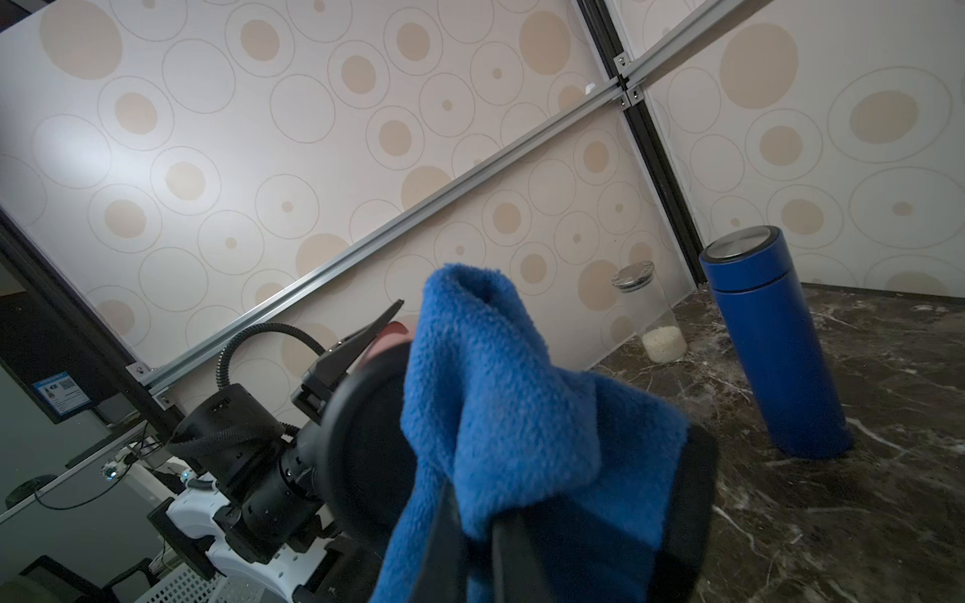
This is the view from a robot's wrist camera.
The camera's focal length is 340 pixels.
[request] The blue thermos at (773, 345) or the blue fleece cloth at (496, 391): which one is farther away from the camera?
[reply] The blue thermos
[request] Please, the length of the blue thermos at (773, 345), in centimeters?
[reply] 22.9 centimeters
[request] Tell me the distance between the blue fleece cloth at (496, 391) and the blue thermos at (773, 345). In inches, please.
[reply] 13.8 inches
